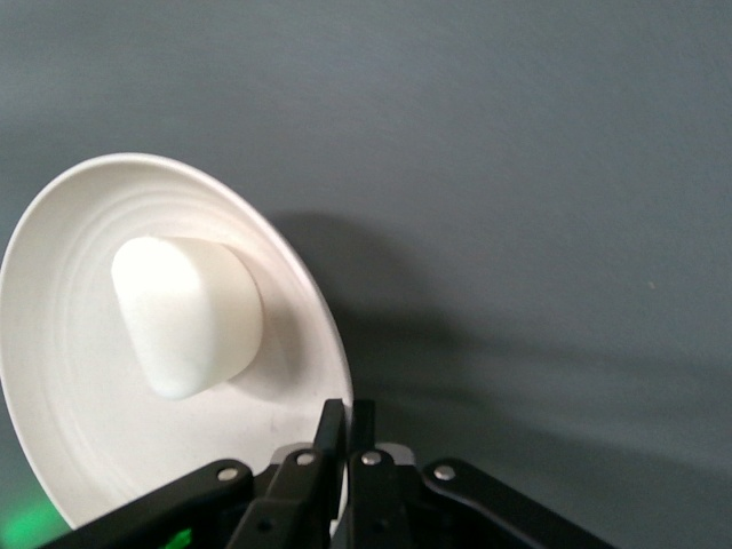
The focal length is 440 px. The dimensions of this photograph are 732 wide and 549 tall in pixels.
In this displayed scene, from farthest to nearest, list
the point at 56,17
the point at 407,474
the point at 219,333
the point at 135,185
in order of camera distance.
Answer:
the point at 56,17, the point at 135,185, the point at 219,333, the point at 407,474

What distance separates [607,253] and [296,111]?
15.5cm

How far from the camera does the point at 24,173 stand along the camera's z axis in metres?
0.329

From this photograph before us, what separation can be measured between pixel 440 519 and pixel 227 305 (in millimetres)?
97

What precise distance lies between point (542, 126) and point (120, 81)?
0.814 ft

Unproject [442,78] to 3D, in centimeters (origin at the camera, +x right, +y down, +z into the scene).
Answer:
(3.1, -8.4, 18.6)

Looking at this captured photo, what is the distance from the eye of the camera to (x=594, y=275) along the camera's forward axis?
174 millimetres

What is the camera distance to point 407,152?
0.198 meters

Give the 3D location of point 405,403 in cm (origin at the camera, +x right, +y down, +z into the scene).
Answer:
(1.8, 6.3, 21.8)

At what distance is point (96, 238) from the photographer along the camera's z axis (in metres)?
0.198

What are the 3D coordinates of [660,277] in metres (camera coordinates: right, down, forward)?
(0.109, 0.000, 0.164)

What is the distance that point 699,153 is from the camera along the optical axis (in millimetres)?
153

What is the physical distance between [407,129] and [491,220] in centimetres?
5.5

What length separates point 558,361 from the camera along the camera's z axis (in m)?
0.185

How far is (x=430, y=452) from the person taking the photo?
0.713ft

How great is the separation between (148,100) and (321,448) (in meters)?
0.237

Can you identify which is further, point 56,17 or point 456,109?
point 56,17

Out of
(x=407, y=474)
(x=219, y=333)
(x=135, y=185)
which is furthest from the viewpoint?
(x=135, y=185)

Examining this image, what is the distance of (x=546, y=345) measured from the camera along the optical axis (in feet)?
0.611

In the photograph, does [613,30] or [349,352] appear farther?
[349,352]

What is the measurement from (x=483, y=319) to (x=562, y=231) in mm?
50

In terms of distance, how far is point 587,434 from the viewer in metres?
0.185
